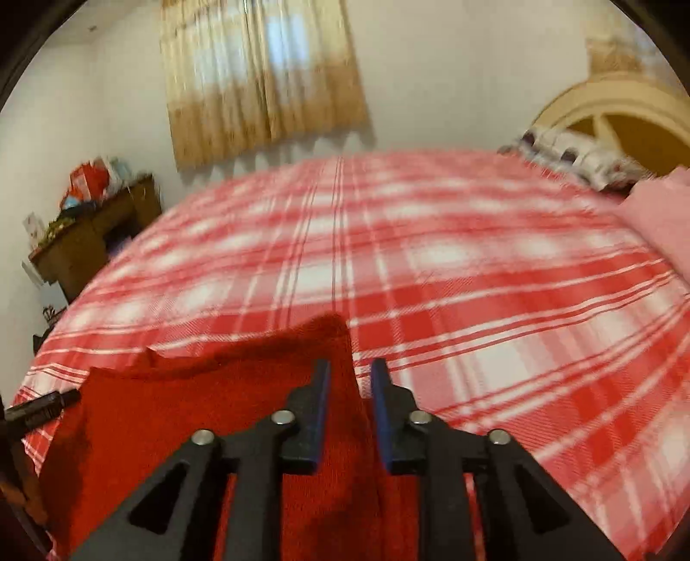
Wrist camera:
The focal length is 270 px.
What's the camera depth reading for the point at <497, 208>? Maybe 417mm.
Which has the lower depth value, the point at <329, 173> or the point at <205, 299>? The point at <205, 299>, by the look of it.
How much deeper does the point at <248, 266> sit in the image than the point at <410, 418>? 281mm behind.
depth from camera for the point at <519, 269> Somewhere near 271mm.
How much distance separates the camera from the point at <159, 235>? 598mm, roughly.
